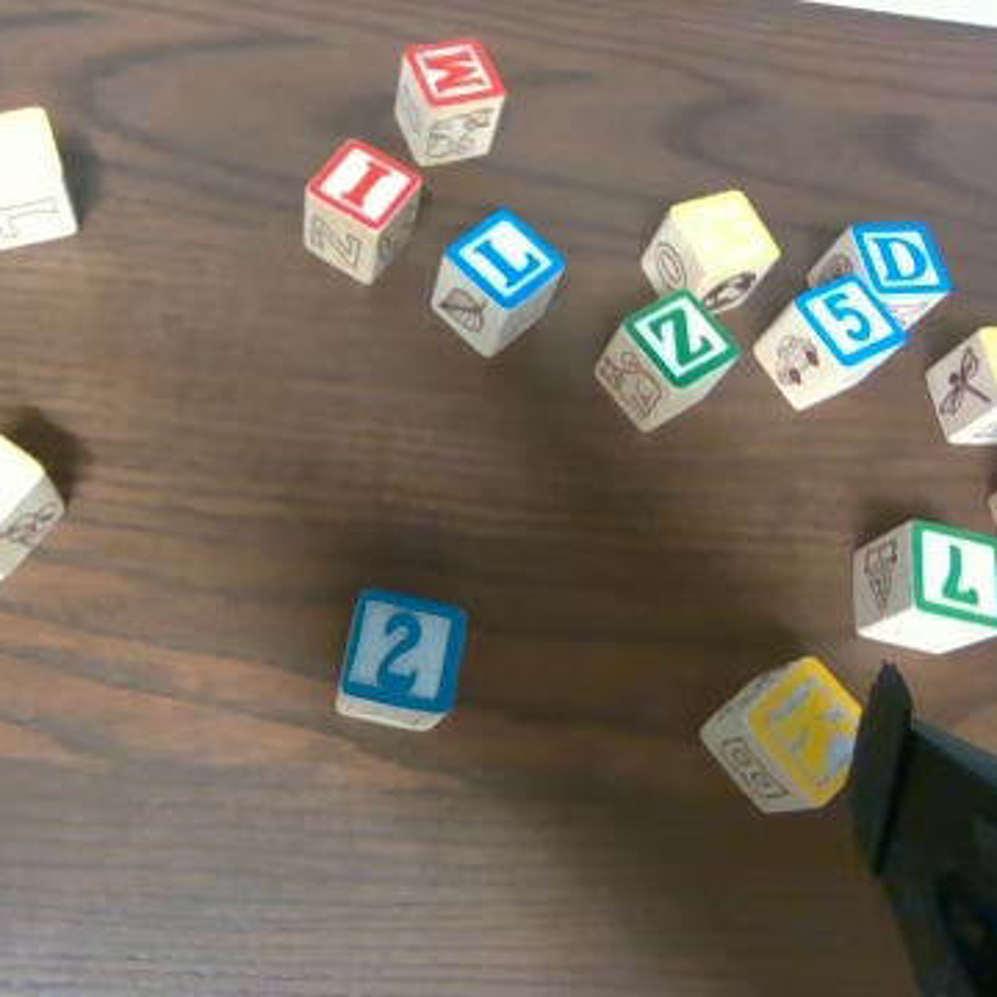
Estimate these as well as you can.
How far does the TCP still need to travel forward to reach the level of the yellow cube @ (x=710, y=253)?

approximately 24.1 cm

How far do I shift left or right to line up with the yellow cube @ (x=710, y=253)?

right: 10.9 cm

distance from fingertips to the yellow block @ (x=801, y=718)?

approximately 19.0 cm

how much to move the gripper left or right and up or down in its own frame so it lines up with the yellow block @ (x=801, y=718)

right: 11.3 cm, down: 8.6 cm

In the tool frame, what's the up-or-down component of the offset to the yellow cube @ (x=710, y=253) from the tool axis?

up: 1.9 cm

